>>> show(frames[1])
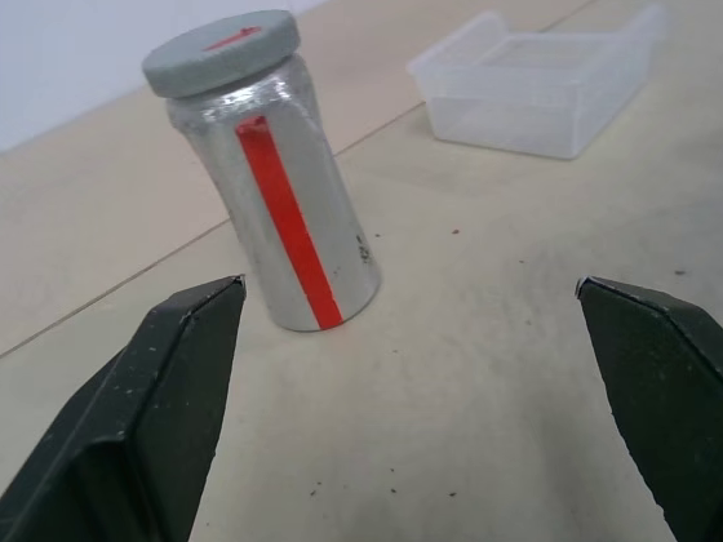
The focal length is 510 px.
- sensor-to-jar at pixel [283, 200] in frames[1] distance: 6.9 in
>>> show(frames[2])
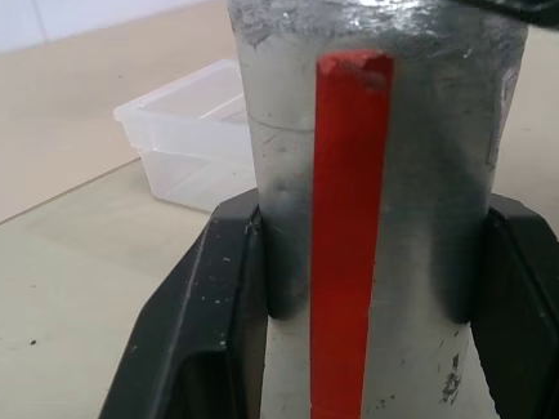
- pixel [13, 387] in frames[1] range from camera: 8.8 in
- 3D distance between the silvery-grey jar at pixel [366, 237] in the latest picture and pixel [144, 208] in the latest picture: 7.8 in
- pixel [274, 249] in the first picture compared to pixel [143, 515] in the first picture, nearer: pixel [143, 515] in the first picture
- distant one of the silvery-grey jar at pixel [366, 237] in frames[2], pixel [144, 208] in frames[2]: pixel [144, 208] in frames[2]
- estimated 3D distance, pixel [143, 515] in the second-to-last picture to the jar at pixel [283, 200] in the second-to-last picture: 4.8 in
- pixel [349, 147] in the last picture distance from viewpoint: 2.5 in
